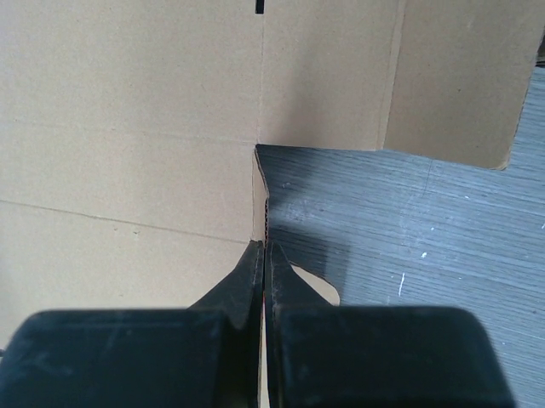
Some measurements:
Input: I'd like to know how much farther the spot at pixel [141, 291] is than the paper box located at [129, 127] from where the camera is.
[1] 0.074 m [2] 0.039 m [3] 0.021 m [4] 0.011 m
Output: [2]
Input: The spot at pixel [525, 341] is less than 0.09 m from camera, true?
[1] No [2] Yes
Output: [1]
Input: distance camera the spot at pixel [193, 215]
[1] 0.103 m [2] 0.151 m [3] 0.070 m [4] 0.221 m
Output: [4]
